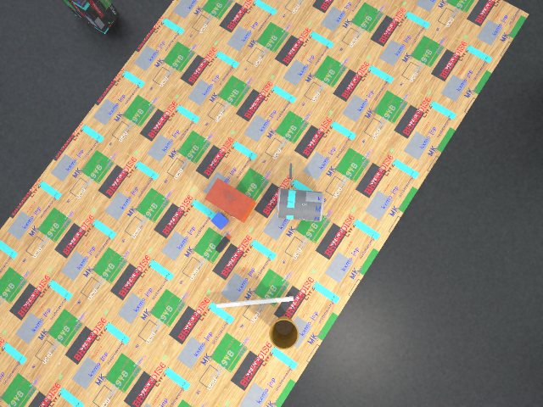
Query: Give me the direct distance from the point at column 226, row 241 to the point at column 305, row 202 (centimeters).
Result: 22.6cm
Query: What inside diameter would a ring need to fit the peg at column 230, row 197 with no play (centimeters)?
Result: 1.8cm
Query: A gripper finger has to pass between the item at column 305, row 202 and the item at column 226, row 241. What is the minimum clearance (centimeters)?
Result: 12.8cm
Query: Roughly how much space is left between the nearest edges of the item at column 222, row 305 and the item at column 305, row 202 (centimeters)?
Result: 18.7cm
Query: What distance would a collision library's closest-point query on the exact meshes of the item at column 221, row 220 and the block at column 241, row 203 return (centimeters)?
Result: 0.9cm
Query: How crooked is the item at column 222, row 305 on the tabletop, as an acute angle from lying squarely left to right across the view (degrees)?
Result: 6 degrees
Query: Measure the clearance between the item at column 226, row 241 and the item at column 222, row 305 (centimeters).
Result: 12.4cm
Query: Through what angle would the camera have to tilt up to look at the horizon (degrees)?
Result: 81 degrees
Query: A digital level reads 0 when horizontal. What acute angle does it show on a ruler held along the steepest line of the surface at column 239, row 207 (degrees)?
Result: 0 degrees
